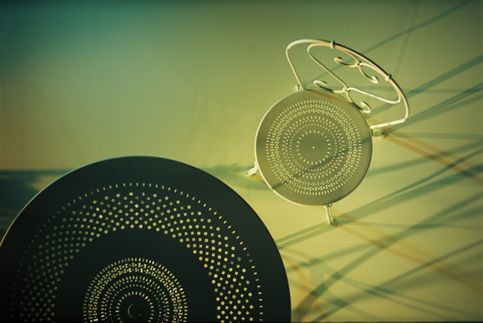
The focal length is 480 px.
Query: The scrollwork metal design at pixel (x=348, y=89) — real length?
A) 0.39m
B) 0.11m
C) 0.17m
D) 0.26m
Result: A)
Query: Give me the range from the camera to the scrollwork metal design at pixel (x=348, y=89).
A) 6.55m
B) 1.47m
C) 3.98m
D) 2.42m
Result: B)
